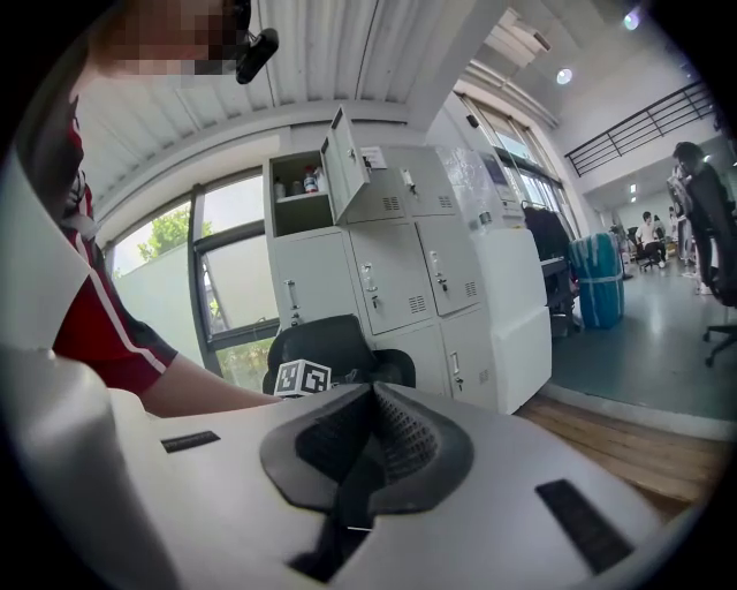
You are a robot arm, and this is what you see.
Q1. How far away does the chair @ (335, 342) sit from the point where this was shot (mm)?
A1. 495 millimetres

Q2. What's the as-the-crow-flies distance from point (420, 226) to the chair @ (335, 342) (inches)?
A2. 24.2 inches

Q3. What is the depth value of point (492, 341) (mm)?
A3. 793 millimetres

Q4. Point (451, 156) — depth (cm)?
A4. 92.1 centimetres

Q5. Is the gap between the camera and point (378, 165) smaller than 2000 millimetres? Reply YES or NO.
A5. YES

